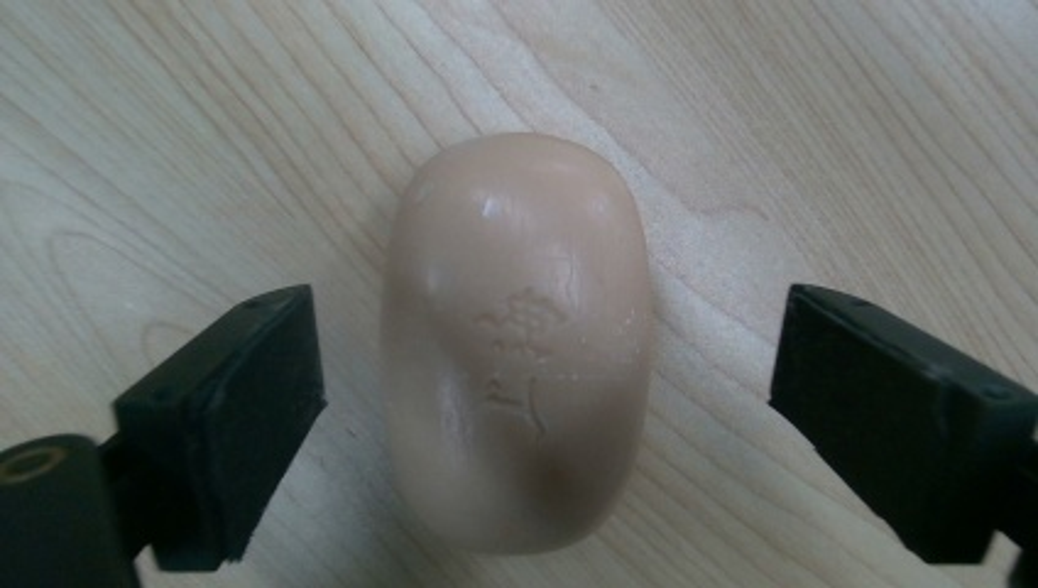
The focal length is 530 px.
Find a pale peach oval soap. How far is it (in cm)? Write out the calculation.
Pixel: (517, 295)
Edges: (516, 135), (516, 552)
Span in the image = 552 - 135 = 417 px
Physical span ≈ 8.8 cm
Distance = focal length × physical span / span in the image = 530 × 8.8 / 417 = 11.2 cm
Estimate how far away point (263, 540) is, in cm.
13.3
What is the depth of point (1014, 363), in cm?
13.8
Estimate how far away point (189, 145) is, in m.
0.123
